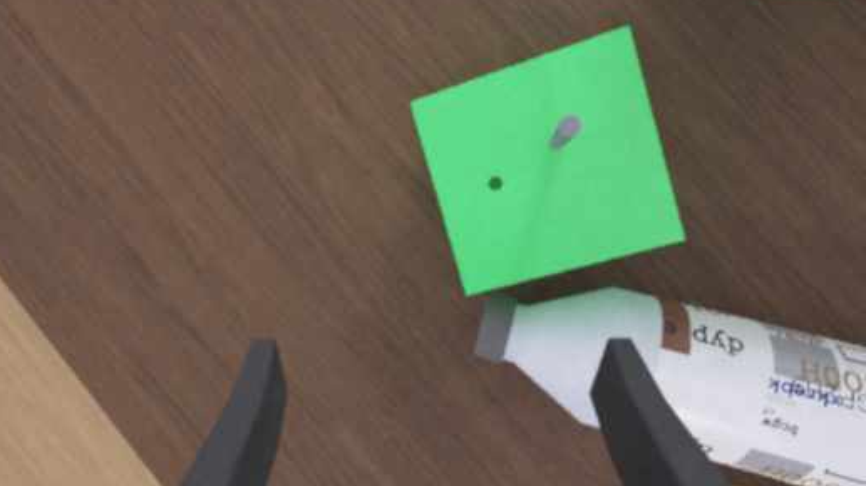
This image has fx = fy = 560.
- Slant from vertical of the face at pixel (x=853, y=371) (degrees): 38°
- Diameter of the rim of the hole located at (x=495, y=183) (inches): 0.2 inches
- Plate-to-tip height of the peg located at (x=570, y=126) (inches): 2.6 inches
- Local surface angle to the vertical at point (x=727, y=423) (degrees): 80°
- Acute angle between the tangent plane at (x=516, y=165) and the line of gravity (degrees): 90°
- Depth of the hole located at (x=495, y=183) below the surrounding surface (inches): 0.3 inches
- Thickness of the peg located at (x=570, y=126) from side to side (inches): 0.2 inches
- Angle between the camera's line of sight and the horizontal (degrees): 79°
